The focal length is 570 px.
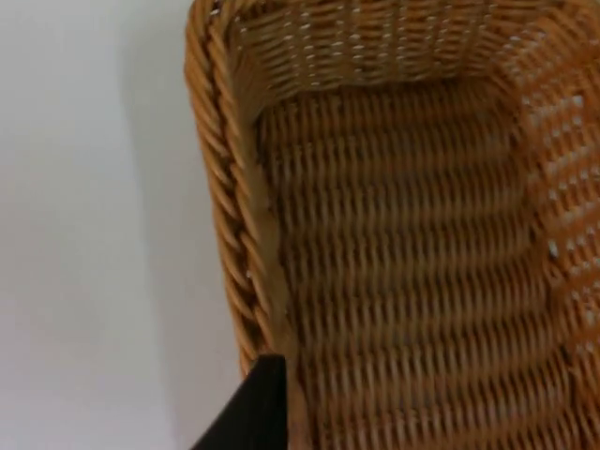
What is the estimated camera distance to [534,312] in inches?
10.48

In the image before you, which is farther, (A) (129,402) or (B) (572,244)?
(B) (572,244)

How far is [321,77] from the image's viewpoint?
0.261 meters

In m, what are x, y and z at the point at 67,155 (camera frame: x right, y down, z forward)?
(-0.102, -0.035, 0.251)

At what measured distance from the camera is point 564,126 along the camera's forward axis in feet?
0.876

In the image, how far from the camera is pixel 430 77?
0.918ft

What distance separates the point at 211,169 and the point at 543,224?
165 mm

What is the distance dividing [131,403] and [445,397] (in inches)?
5.13

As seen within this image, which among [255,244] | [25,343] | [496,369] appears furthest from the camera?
[496,369]

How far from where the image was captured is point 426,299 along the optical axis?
0.832ft

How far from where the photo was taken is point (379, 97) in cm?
27.5

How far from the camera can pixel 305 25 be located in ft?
0.767

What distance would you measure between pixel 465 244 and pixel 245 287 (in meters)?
0.120

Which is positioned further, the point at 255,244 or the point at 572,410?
the point at 572,410

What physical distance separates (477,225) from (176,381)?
15.1cm

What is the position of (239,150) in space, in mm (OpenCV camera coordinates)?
(-22, -30, 199)

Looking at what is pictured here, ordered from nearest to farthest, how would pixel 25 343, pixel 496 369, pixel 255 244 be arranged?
pixel 255 244
pixel 25 343
pixel 496 369

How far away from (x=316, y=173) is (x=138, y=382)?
0.116 metres

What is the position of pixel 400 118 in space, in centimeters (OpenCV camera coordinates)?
(4.6, -5.6, 27.4)

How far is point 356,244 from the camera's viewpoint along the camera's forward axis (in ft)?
0.828

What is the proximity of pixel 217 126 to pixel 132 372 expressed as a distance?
109 millimetres

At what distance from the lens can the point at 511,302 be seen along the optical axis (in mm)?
264
